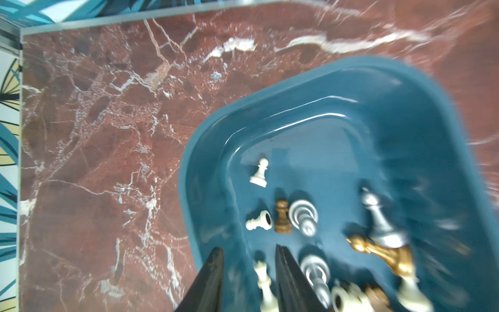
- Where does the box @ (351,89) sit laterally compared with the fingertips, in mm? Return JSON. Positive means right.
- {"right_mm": 71}
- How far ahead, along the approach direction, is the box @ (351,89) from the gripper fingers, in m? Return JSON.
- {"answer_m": 0.064}
